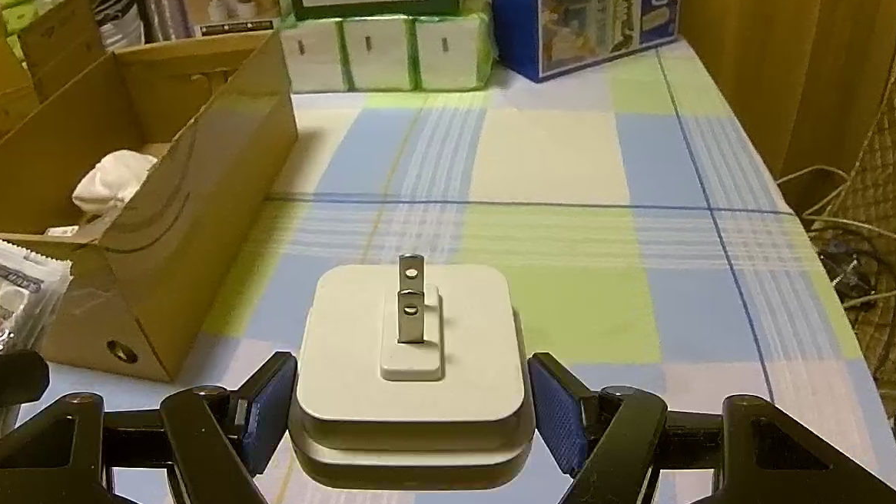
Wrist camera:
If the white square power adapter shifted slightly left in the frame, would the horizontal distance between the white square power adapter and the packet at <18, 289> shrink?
yes
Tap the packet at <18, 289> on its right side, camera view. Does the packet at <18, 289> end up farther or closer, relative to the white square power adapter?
farther
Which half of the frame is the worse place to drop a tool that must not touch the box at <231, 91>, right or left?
left
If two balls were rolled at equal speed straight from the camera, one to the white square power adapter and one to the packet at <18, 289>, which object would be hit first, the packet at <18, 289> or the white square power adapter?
the white square power adapter
